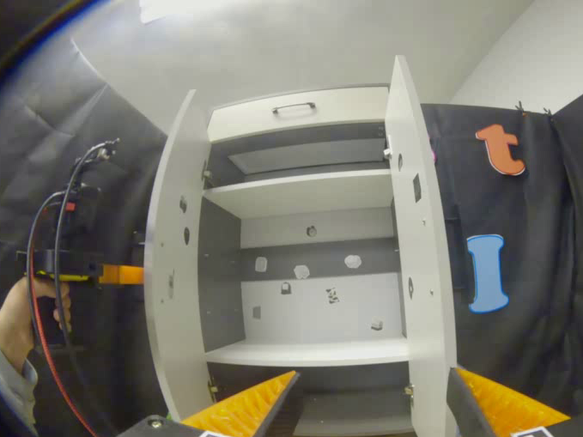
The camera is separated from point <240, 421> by 8 cm.
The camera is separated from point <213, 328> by 63 cm.
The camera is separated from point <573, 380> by 44 cm.
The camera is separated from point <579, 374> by 43 cm.
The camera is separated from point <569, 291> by 58 cm.
